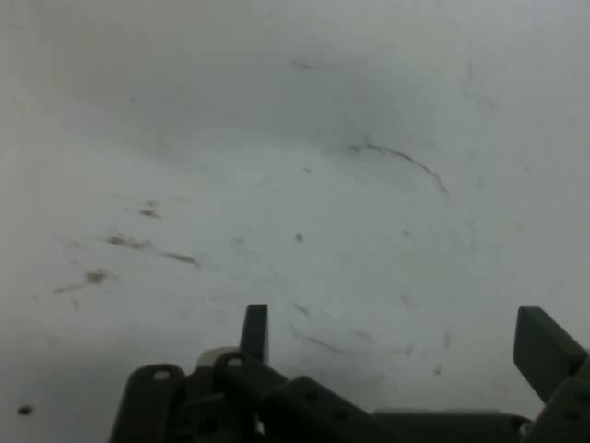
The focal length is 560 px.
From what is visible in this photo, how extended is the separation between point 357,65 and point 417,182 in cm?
6.7

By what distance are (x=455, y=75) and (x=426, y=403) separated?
17.9 cm

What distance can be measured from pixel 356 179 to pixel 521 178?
3.39 inches

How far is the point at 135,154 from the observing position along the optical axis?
285 mm

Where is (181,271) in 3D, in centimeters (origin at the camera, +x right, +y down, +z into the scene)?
(-6.1, 2.7, 29.6)

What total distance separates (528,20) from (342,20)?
0.304ft

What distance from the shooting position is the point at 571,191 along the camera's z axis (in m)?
0.295

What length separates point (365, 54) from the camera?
280mm

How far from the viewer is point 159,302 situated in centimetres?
29.8

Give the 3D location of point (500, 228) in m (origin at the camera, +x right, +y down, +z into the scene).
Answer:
(0.108, 0.004, 0.297)

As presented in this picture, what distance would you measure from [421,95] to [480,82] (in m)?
0.030

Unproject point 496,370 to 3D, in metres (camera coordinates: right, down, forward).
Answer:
(0.111, 0.083, 0.311)

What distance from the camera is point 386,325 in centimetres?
30.5

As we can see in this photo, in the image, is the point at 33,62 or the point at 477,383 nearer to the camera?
the point at 33,62

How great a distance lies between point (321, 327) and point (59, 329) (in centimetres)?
13.9

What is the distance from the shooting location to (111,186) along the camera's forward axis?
287mm

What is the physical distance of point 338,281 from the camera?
300mm

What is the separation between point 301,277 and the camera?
29.9 cm

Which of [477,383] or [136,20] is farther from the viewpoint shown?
[477,383]

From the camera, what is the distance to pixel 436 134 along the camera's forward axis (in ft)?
0.945
